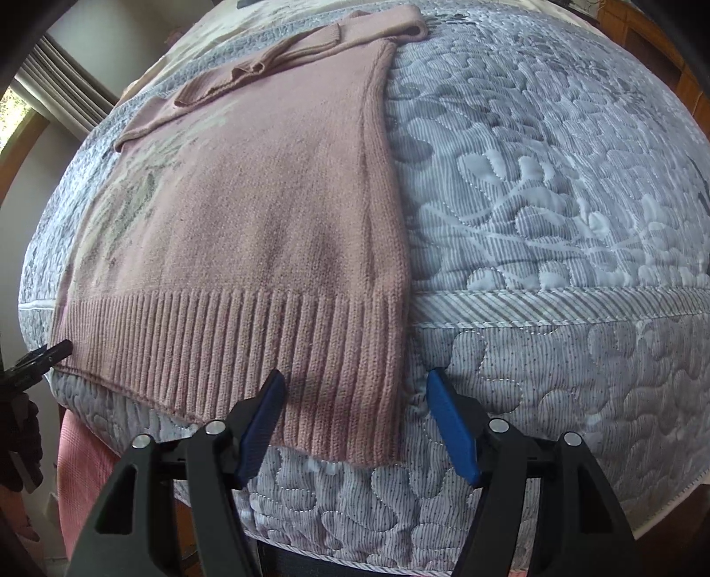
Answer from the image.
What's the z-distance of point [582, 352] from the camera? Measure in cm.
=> 8.9 cm.
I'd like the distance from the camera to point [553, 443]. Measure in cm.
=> 6.3 cm.
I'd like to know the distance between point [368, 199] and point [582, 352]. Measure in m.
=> 0.128 m.
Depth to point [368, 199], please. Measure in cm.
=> 13.0 cm.
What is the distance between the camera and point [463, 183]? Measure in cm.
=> 12.1 cm.
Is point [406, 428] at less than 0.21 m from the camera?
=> Yes.
